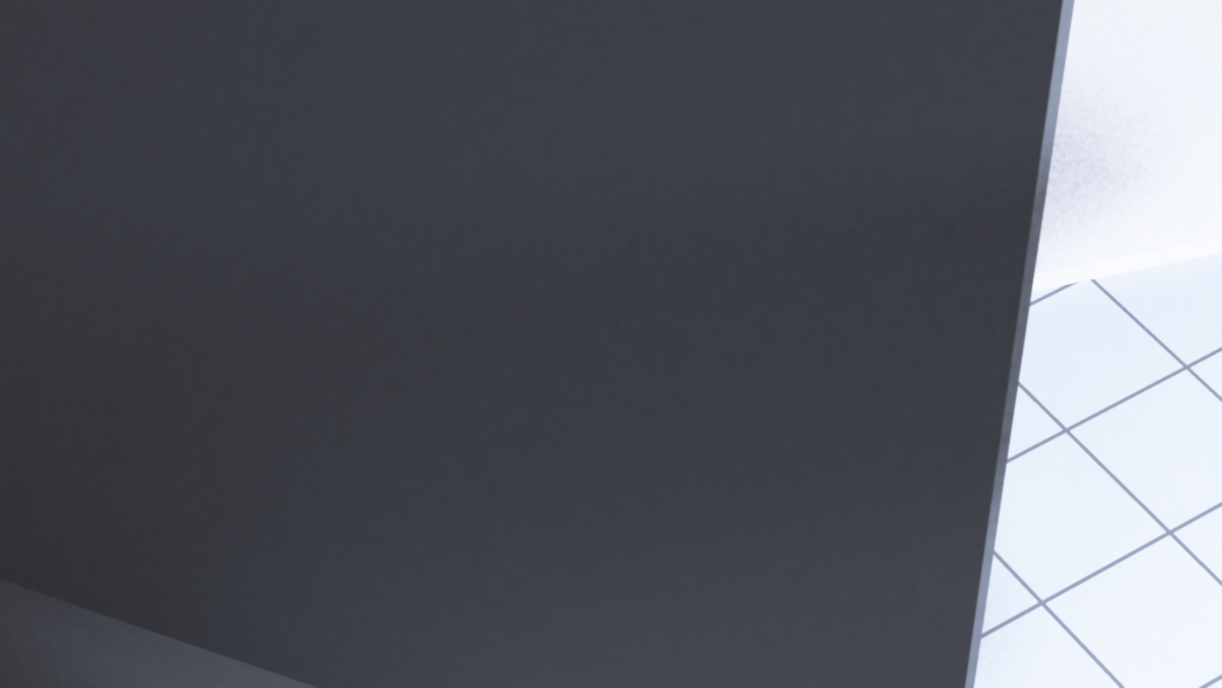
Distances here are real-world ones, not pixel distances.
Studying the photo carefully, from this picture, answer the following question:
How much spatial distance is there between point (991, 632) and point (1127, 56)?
21.4 centimetres

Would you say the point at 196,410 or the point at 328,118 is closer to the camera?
the point at 328,118

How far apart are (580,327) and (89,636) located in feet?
0.86

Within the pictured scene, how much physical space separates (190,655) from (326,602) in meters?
0.14

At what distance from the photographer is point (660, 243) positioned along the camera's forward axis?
41.0cm

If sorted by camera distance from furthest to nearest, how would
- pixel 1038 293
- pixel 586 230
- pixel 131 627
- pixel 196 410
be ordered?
pixel 1038 293 → pixel 131 627 → pixel 196 410 → pixel 586 230

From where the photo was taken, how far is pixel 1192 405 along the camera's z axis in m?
0.71

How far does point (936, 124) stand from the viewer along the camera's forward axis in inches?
14.64

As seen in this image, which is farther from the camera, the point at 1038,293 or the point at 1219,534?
the point at 1038,293

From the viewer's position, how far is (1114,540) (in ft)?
2.24

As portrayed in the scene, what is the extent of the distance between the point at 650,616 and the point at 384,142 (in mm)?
106

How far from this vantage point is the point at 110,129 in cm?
44.2

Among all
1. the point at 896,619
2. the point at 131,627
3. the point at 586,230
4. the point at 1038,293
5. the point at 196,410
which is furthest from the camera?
the point at 1038,293

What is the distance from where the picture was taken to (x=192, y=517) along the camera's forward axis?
0.51 m

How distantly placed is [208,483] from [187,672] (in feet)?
0.50

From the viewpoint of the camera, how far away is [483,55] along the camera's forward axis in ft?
1.30

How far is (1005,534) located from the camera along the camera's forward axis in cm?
68.4

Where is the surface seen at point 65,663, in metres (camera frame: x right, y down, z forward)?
(-0.129, 0.076, 0.646)

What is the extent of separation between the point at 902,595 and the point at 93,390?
0.505 ft

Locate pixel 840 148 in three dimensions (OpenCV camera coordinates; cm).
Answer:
(3.2, -2.7, 38.2)

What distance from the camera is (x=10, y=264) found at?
18.87 inches

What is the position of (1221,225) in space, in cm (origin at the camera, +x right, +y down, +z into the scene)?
(16.7, -3.2, 75.0)
